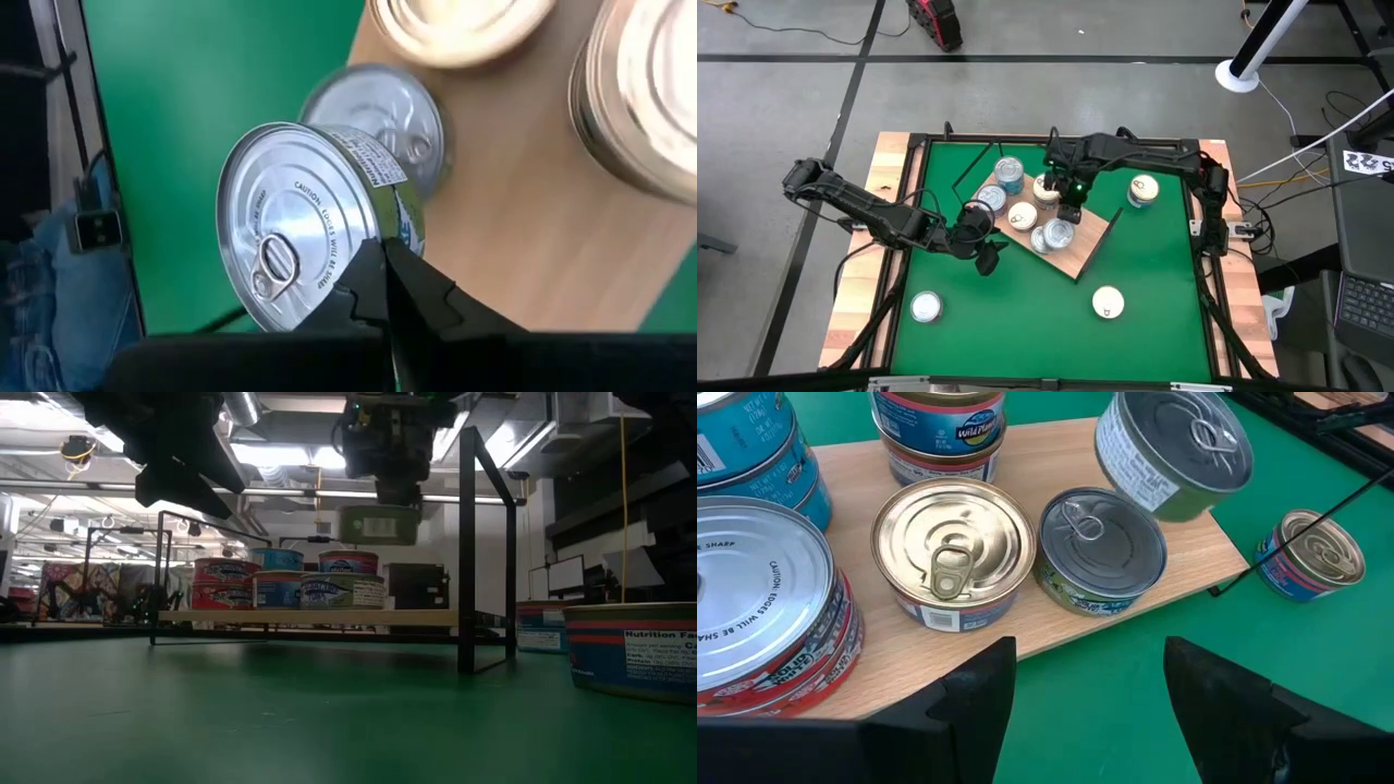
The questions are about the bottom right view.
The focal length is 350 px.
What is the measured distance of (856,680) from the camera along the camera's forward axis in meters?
0.184

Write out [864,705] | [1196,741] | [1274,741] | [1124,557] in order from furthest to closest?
[1124,557]
[864,705]
[1196,741]
[1274,741]

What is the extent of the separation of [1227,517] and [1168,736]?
252 millimetres

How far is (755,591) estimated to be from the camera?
0.137m

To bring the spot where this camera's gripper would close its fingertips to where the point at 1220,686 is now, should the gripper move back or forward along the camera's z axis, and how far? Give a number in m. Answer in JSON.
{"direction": "back", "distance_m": 0.033}

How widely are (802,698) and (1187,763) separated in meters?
0.243

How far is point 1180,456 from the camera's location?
0.170 m

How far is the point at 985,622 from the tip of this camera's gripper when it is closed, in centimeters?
10.6

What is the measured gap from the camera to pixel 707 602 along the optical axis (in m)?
0.131

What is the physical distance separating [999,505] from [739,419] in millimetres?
117

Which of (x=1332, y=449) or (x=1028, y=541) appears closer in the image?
(x=1028, y=541)

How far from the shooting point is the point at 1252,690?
70 mm

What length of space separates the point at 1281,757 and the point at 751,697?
0.170 meters

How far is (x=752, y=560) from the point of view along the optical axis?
14.2 cm

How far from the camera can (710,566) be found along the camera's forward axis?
0.137m

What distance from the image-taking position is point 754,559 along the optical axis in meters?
0.142

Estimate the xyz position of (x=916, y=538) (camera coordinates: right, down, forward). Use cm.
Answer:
(-7.0, -2.8, 18.6)

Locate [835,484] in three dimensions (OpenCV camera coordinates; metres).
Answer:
(-0.144, -0.072, 0.236)

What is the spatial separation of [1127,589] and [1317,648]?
0.782 ft

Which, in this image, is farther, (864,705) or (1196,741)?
(864,705)

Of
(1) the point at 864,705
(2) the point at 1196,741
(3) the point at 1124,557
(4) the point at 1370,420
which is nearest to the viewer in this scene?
(2) the point at 1196,741

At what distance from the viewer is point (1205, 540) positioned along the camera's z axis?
0.297 m

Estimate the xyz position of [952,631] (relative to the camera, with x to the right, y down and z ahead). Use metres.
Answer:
(-0.056, 0.023, 0.204)

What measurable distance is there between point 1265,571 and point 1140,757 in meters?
0.223

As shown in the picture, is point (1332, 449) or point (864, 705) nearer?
point (864, 705)

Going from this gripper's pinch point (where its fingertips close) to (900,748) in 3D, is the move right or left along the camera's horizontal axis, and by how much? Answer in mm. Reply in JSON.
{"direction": "left", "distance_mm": 33}

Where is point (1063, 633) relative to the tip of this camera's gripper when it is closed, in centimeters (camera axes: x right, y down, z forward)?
(-0.1, 0.8, 11.9)
